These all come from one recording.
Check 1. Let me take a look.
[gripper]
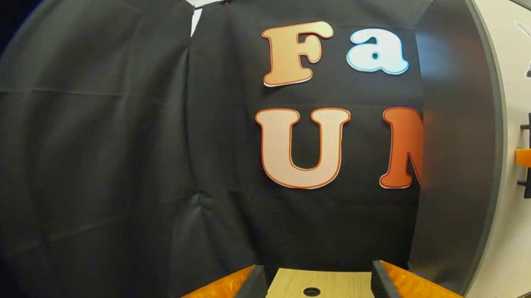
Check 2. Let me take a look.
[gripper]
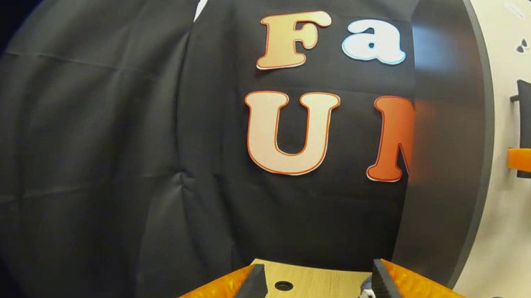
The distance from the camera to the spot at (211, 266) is 32.1 inches.
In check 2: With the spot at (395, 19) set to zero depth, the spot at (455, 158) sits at -16.7 inches.
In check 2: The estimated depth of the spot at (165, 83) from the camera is 29.3 inches.
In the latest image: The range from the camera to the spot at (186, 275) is 27.8 inches.
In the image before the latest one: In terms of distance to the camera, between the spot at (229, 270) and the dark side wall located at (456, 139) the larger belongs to the spot at (229, 270).
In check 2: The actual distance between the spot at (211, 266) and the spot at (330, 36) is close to 44.2 inches.
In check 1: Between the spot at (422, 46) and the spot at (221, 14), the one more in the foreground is the spot at (422, 46).
